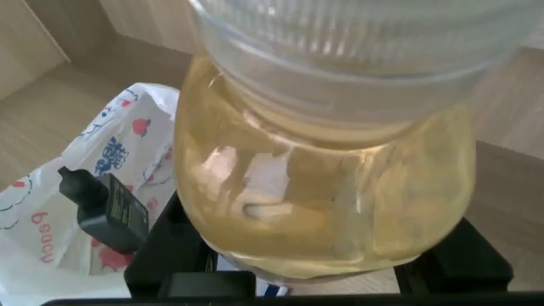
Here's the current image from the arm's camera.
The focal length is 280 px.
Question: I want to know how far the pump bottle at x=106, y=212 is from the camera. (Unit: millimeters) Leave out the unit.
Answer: 297

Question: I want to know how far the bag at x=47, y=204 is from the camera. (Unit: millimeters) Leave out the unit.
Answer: 346

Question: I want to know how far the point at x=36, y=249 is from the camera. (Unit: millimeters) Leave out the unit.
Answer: 334

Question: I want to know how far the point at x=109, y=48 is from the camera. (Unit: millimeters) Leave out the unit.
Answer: 725

